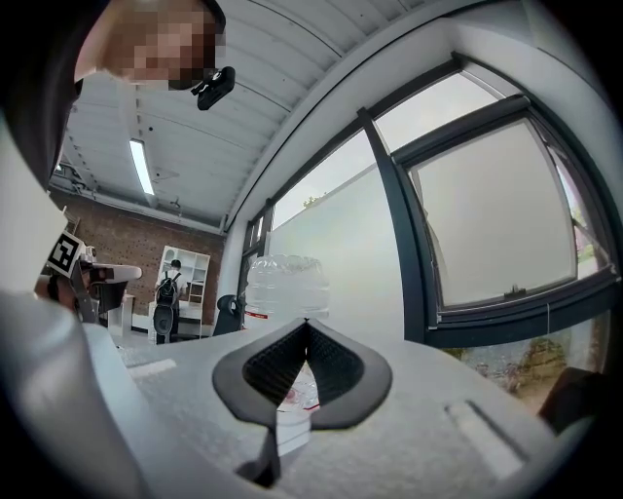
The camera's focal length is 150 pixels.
What is the depth value of pixel [271, 214]?
a. 0.63 m
b. 0.35 m
c. 1.15 m
d. 2.09 m
=> d. 2.09 m
how far is the bottle at [285, 284] from pixel [271, 214] in real life
a. 1.91 m
b. 3.12 m
c. 0.72 m
d. 1.17 m
=> a. 1.91 m
Pixel [344, 181] and the bottle at [285, 284]: which is further from the camera?
a. pixel [344, 181]
b. the bottle at [285, 284]
=> a. pixel [344, 181]
Of pixel [228, 226] and pixel [309, 247], is the latter farther from the camera?
a. Yes
b. No
=> b. No
Report the depth value at pixel [226, 135].
a. 6.00 m
b. 1.37 m
c. 3.66 m
d. 2.24 m
=> b. 1.37 m
